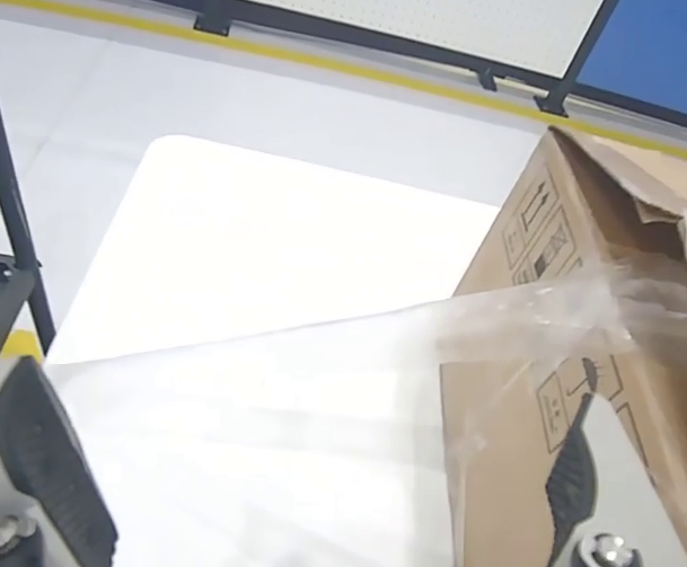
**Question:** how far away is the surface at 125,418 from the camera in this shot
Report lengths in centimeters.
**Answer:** 29.4 centimeters.

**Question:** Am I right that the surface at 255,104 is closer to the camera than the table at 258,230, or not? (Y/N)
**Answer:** N.

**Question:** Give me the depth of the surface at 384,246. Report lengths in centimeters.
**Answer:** 46.7 centimeters.

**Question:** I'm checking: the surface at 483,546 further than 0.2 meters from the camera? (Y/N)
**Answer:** Y.

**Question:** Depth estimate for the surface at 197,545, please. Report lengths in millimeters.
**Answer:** 254 millimeters.

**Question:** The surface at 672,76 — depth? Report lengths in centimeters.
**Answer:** 246.9 centimeters.

